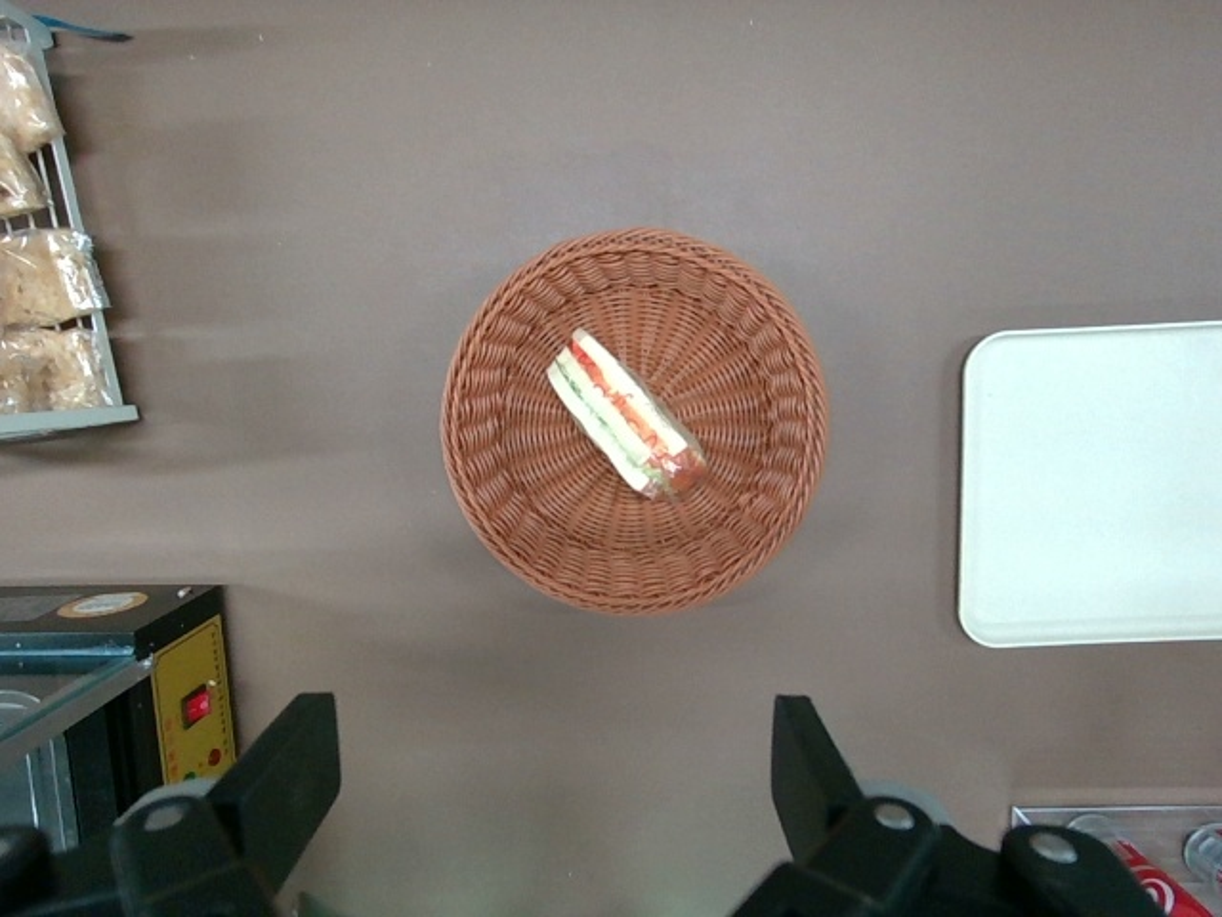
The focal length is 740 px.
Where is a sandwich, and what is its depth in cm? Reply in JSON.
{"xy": [625, 419], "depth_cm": 51.6}
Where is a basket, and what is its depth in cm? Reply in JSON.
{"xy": [505, 518], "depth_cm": 60.3}
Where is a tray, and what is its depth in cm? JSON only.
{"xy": [1096, 486], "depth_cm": 61.2}
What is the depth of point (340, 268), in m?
0.609
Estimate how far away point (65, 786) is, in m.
0.534
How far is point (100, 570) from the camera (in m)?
0.653
